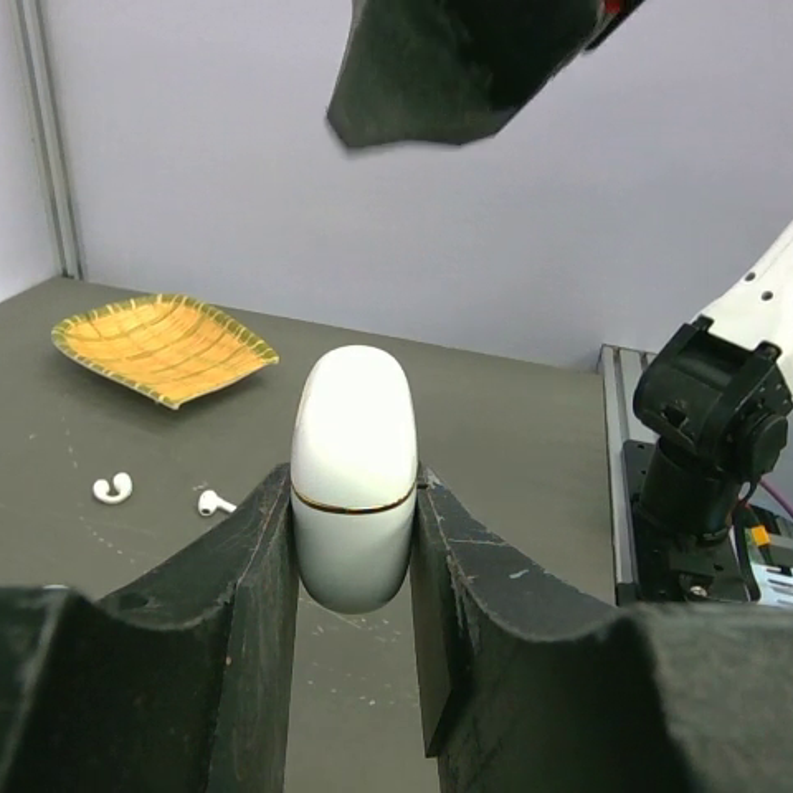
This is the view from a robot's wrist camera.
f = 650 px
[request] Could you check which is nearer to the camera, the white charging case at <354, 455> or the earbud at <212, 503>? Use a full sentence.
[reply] Of the white charging case at <354, 455> and the earbud at <212, 503>, the shallower in depth is the white charging case.
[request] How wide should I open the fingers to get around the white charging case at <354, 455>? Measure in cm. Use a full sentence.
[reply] The true width of the white charging case at <354, 455> is 2.1 centimetres.
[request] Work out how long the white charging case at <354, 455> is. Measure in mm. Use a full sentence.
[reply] The physical length of the white charging case at <354, 455> comes to roughly 50 millimetres.
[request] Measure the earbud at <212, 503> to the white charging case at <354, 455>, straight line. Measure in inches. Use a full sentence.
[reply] The vector from the earbud at <212, 503> to the white charging case at <354, 455> has a length of 15.4 inches.
